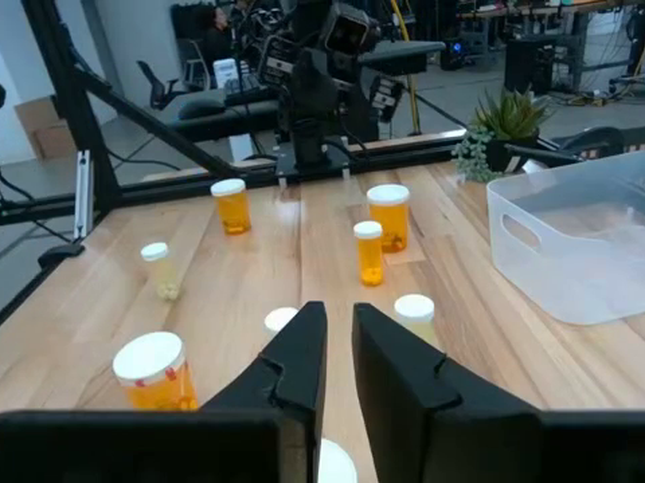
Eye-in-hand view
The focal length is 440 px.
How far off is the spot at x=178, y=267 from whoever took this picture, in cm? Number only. 52
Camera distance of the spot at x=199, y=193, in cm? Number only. 74
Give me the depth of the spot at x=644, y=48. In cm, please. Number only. 347
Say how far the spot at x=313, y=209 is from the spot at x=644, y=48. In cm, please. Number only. 406
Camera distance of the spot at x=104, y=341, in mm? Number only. 405
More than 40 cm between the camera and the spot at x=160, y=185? Yep.
